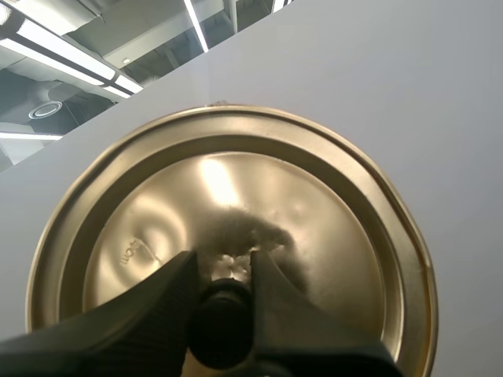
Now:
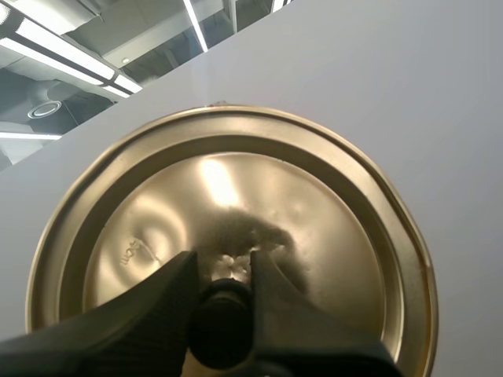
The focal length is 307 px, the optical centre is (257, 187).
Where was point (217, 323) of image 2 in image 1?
[216, 326]
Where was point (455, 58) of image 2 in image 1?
[457, 57]
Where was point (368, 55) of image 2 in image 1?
[369, 54]
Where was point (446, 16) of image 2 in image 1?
[448, 15]
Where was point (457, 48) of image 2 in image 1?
[459, 47]
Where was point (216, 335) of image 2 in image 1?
[215, 338]
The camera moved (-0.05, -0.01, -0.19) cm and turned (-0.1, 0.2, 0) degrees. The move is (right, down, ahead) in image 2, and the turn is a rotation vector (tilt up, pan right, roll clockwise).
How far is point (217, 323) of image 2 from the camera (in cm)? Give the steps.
Match in image 1: (216, 326)
Lens distortion: small
With the camera's turn undone = (216, 326) rotated by (0.1, -0.2, 0) degrees = (215, 325)
Disparity in x = 215 - 217 = -2 px, too small to triangulate
Estimated depth ≈ 11.2 cm
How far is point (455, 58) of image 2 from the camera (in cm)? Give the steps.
Match in image 1: (457, 57)
Lens distortion: small
With the camera's turn undone = (457, 57) rotated by (0.1, -0.2, 0) degrees = (456, 57)
Disparity in x = 456 - 455 = 1 px, too small to triangulate
Estimated depth ≈ 34.9 cm
